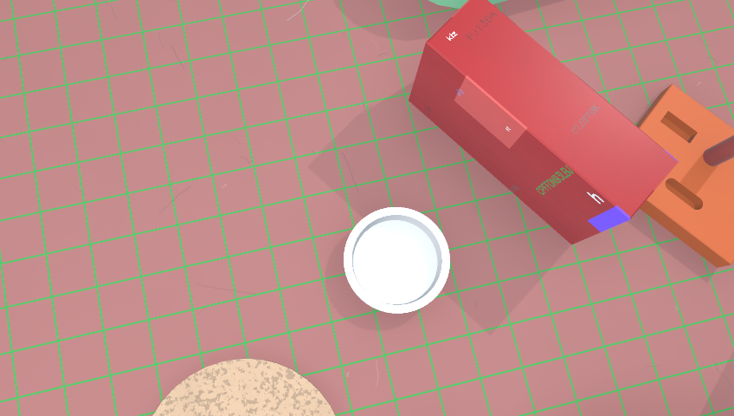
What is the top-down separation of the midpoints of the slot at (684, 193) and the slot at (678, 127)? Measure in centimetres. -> around 3.9 centimeters
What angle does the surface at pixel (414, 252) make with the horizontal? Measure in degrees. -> around 0 degrees
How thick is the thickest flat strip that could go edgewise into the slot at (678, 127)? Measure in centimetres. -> around 0.9 centimeters
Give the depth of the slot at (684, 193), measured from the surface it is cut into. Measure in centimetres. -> around 0.8 centimeters
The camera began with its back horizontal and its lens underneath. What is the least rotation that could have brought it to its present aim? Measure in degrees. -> around 13 degrees
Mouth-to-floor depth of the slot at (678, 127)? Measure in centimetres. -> around 0.7 centimeters
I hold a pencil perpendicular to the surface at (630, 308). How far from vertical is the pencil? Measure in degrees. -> around 0 degrees
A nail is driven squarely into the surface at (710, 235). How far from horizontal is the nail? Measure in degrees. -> around 90 degrees
